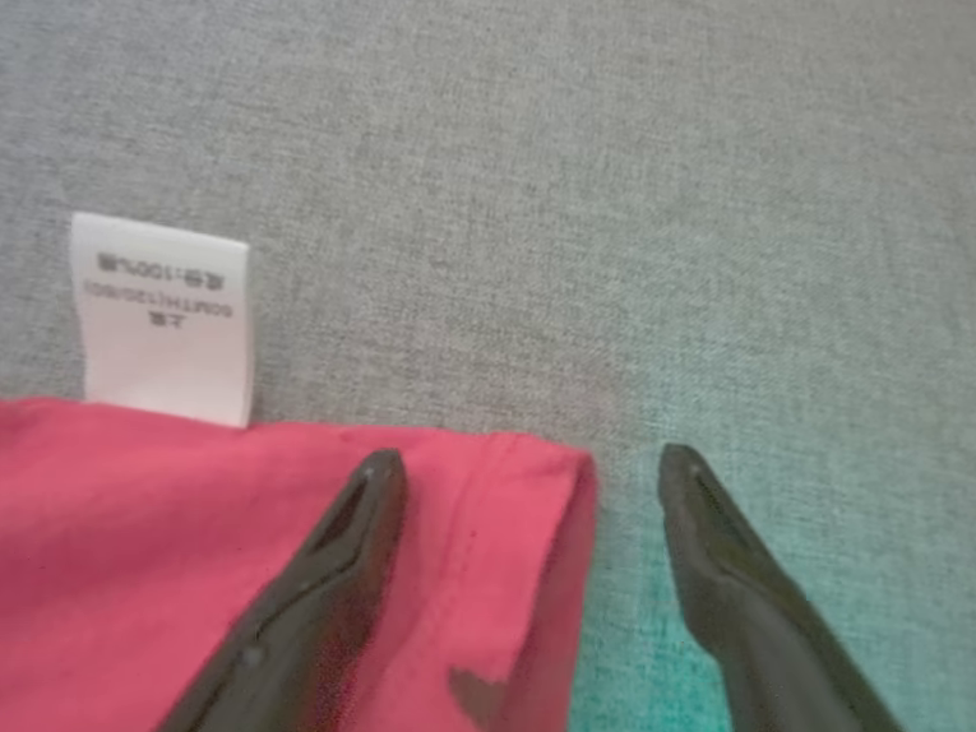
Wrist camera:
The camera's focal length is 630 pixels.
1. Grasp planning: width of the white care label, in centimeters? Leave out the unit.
2.7
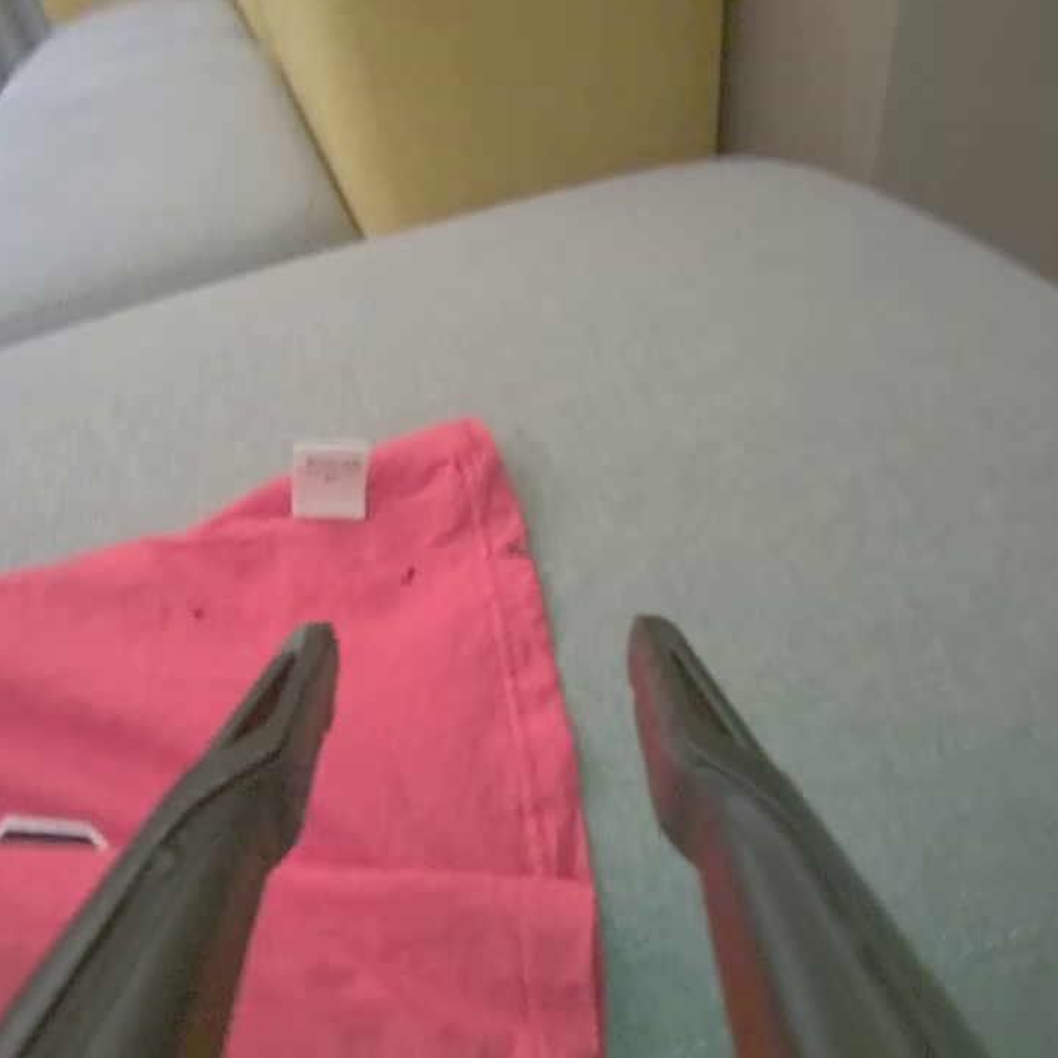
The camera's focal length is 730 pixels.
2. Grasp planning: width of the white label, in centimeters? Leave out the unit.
2.5
